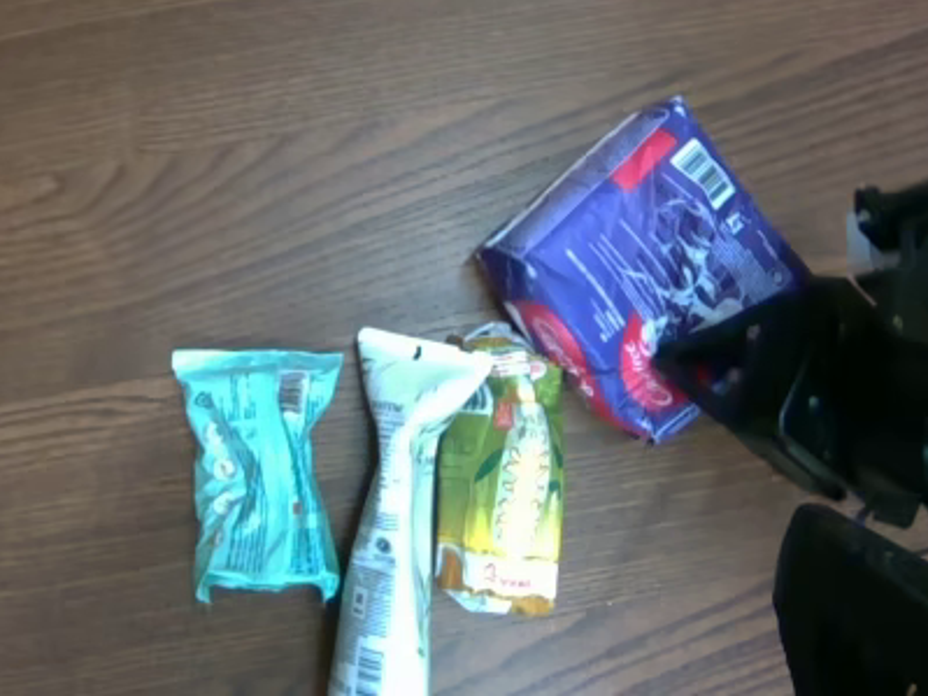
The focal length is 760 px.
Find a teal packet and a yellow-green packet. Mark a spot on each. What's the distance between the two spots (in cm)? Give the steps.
Teal packet: at (257, 392), depth ≈ 38.0 cm
Yellow-green packet: at (498, 506), depth ≈ 35.8 cm
Difference across the image ≈ 12.8 cm
Depth difference = 38.0 − 35.8 = 2.2 cm
Distance = √(difference across the image² + depth difference²) = √(12.8² + 2.2²) = 13.0 cm
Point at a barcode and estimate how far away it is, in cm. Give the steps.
Position in the image: (691, 159)
Opposite edges: (681, 147), (725, 198)
Span in the image = √((725 − 681)² + (198 − 147)²) = 67 px
Physical span ≈ 3.3 cm
Distance = focal length × physical span ÷ span in the image = 760 × 3.3 ÷ 67 = 37.4 cm
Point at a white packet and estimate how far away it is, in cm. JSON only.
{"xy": [422, 373], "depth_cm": 36.5}
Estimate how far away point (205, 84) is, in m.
0.44
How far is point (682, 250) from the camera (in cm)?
36.5
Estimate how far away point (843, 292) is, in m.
0.29
